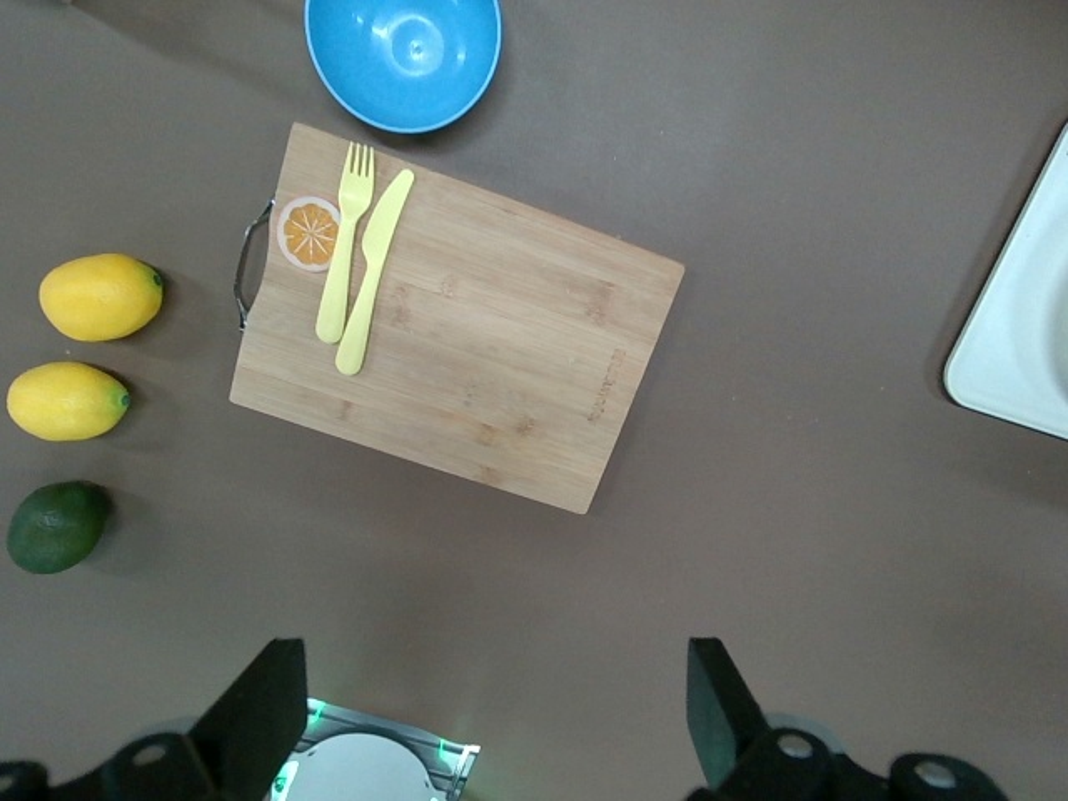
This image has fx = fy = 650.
1. If you swept your gaze across the photo from one side edge to the other, which edge, right or left, should you start from to reach the orange at (309, 221) as late as possible? Return JSON.
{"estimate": "right"}
2. To reach the orange at (309, 221) starting at the dark green fruit at (57, 526), which would be the wrong way to move in the image, right or left? Return JSON.
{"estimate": "left"}
3. Cutting away the image from the bottom up, is the orange at (309, 221) gone before the dark green fruit at (57, 526)? Return JSON.
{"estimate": "no"}
